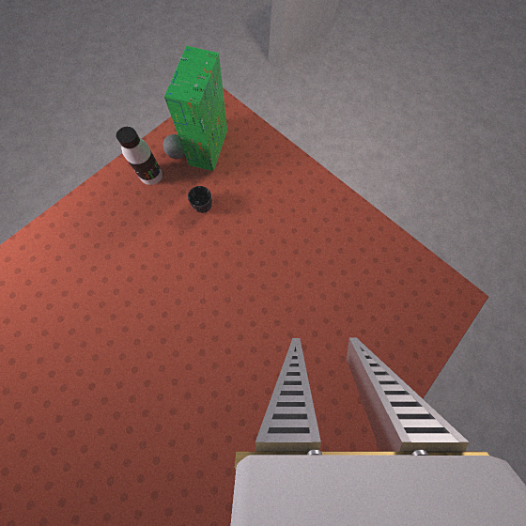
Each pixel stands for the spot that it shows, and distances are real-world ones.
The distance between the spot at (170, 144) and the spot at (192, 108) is 120 millimetres.
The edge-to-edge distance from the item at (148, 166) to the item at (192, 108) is 52 millimetres.
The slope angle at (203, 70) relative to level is 0 deg.
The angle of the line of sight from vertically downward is 16 deg.
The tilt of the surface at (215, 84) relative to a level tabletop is 90 deg.
